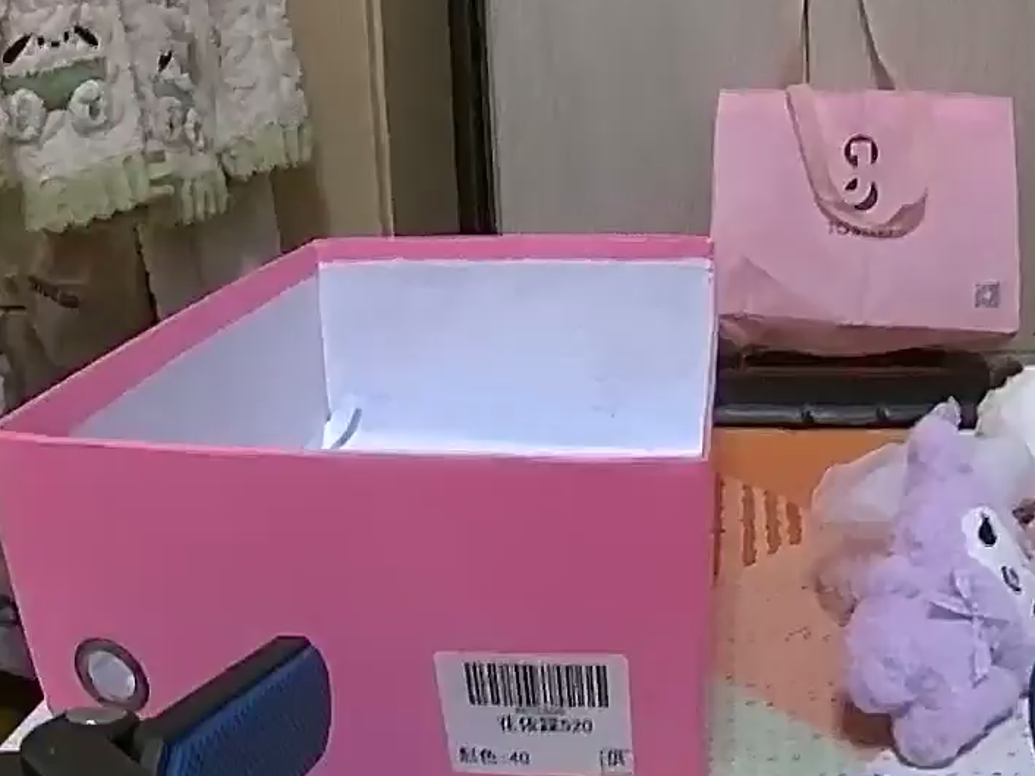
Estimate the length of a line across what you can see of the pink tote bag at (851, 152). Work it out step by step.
Actual size ≈ 31.5 cm
Endpoints: (714, 155), (1015, 149)
Size in the image = √((1015 - 714)² + (155 - 149)²) = 301 px
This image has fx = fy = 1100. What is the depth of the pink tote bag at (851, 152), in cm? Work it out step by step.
Distance from the camera = focal length · actual size / size in the image = 1100 · 31.5 / 301 = 115.1 cm
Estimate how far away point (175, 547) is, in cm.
26.9
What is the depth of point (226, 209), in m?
1.186
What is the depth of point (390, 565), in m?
0.265
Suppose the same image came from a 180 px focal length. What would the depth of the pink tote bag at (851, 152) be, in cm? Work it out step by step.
Distance from the camera = focal length · actual size / size in the image = 180 · 31.5 / 301 = 18.8 cm
